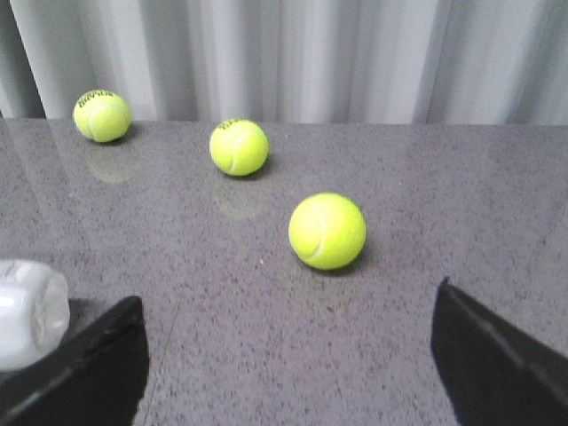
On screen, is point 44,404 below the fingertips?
Yes
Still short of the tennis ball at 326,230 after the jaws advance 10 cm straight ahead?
Yes
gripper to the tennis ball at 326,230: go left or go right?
Right
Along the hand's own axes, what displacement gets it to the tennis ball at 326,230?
3.5 cm right, 7.5 cm down, 22.7 cm forward
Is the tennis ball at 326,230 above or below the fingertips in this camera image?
Above
